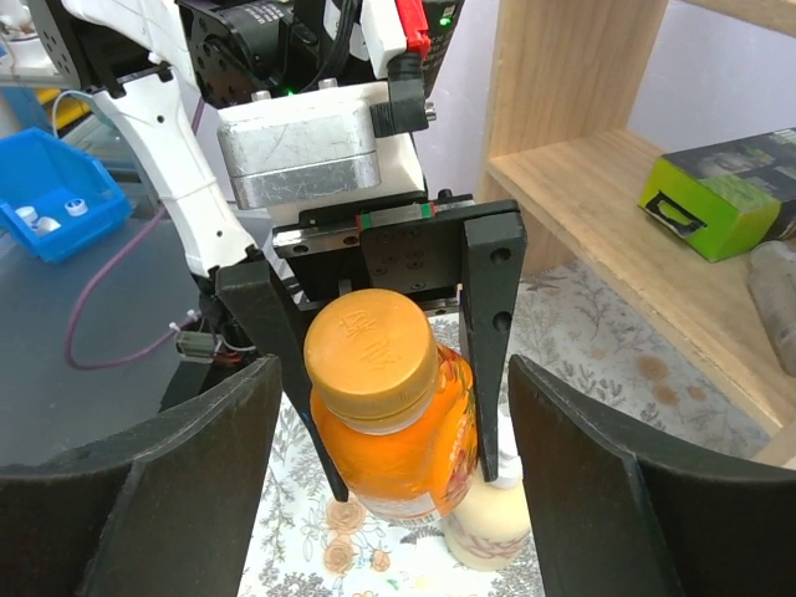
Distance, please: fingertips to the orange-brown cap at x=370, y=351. 1.3 centimetres
